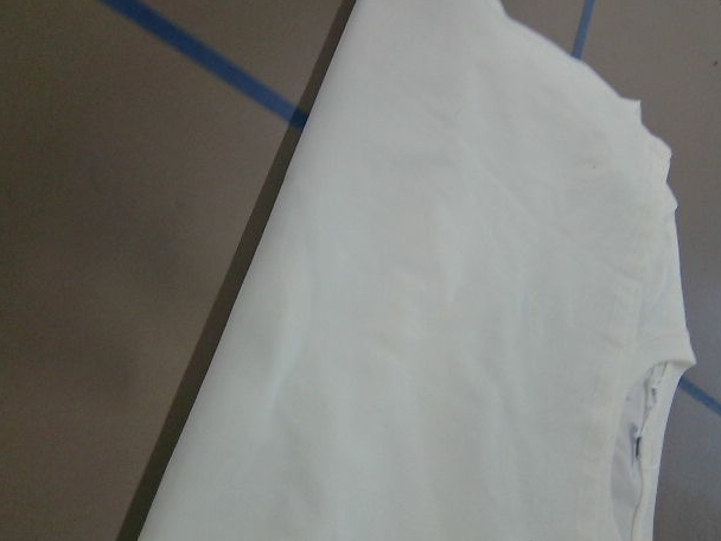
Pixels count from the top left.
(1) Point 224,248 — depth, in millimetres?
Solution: Looks like 238 mm.
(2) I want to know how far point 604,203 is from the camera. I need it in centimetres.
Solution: It's 40.1 cm away.
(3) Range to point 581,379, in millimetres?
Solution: The depth is 371 mm.
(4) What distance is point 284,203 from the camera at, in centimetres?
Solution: It's about 25.6 cm away.
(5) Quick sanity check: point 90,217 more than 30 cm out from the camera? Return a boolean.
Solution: false
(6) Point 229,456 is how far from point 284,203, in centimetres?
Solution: Around 11.3 cm, point to point.
